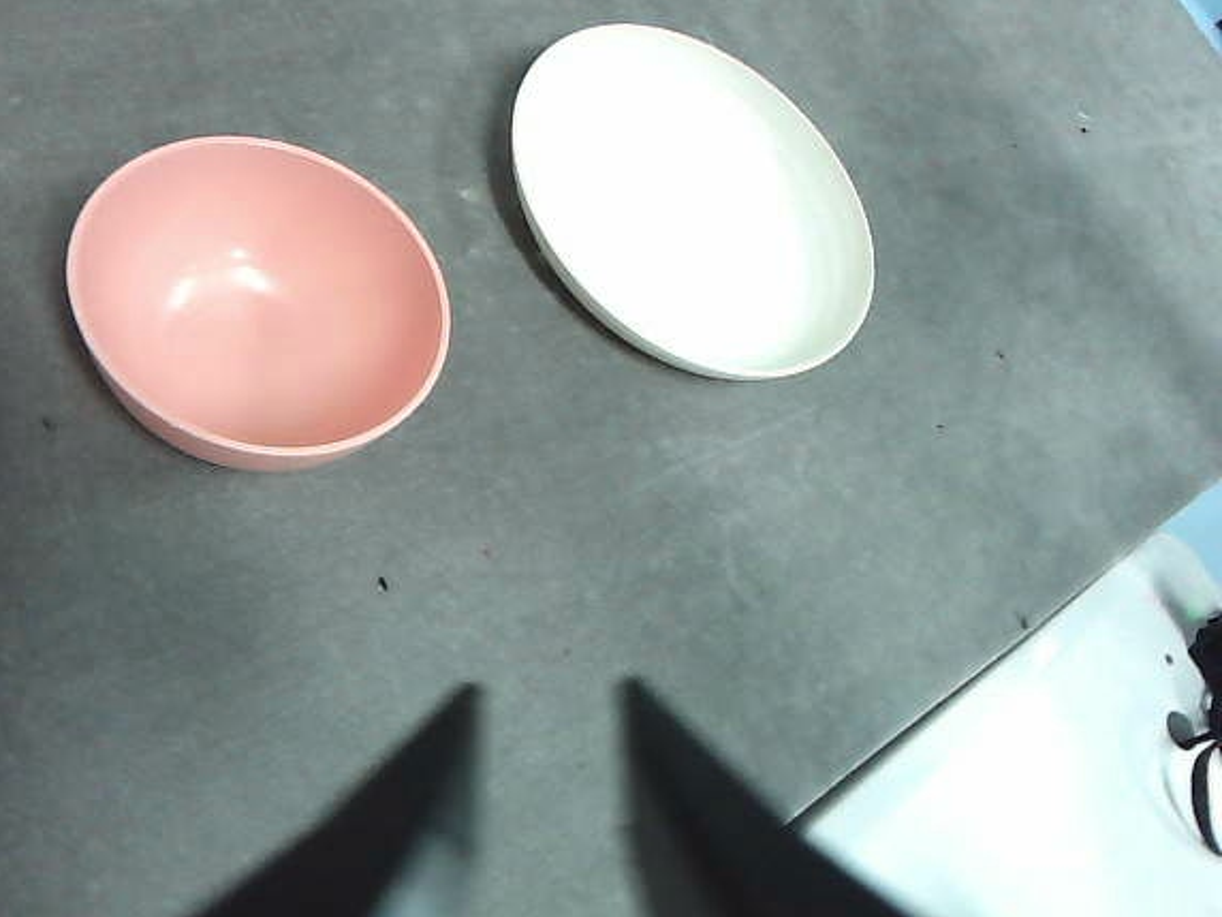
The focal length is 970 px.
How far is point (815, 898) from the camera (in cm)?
7.5
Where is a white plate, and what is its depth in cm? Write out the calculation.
Pixel: (693, 206)
Edges: (541, 57), (836, 352)
Span in pixels = √((836 − 541)² + (352 − 57)²) = 417 px
Real span ≈ 19.9 cm
Distance from the camera = focal length × real span ÷ span in pixels = 970 × 19.9 ÷ 417 = 46.3 cm
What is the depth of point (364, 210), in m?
0.358
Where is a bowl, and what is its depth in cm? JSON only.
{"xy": [261, 302], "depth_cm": 36.9}
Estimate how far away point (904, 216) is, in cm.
57.6
